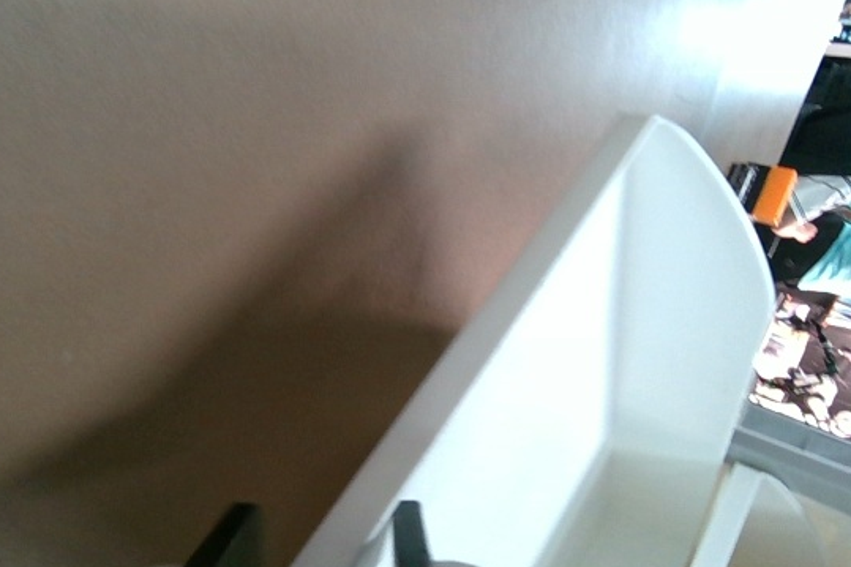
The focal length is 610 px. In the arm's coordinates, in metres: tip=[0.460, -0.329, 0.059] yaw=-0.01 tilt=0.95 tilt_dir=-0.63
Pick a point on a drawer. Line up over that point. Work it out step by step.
Drawer: at (610, 390)
Where the gripper would land: (173, 419)
Error right in the picture ≈ 0.203 m
Error up in the picture ≈ -0.080 m, ignoring height (the point only appears above the landing spot because of the viewpoint)
Picture right, in the arm's axes = (cos(yaw), sin(yaw)) = (cos(-0.01), sin(-0.01)) = (1.000, -0.010)
Picture up, in the arm's axes = (-sin(yaw), cos(yaw)) = (0.010, 1.000)
Move = error right × picture right + error up × picture up = 0.203 × (1.000, -0.010) + (-0.080) × (0.010, 1.000) = (0.202, -0.082) m
Goal = tip + move = (0.460, -0.329) + (0.202, -0.082) = (0.662, -0.411) m
Distance to move = √(0.202² + (-0.082)²) = 0.218 m
Lined up already (within 0.02 m)? 0.218 ≥ 0.02, so no
